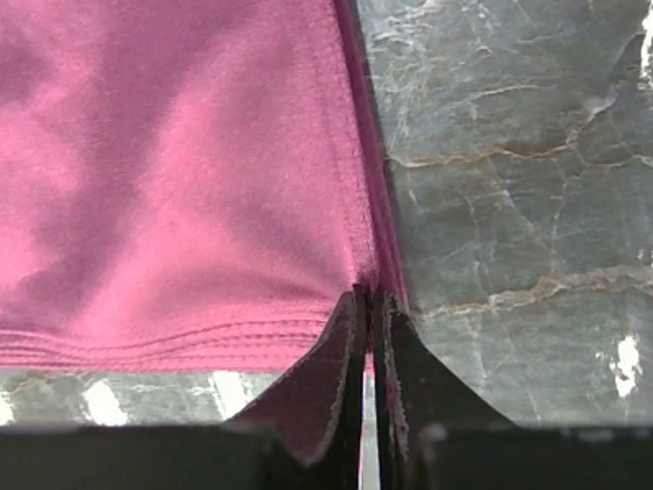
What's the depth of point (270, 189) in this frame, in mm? 150 mm.
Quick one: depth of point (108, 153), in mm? 160 mm.
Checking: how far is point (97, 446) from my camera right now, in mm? 35 mm.
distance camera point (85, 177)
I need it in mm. 166 mm.
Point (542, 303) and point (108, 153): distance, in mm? 110 mm.
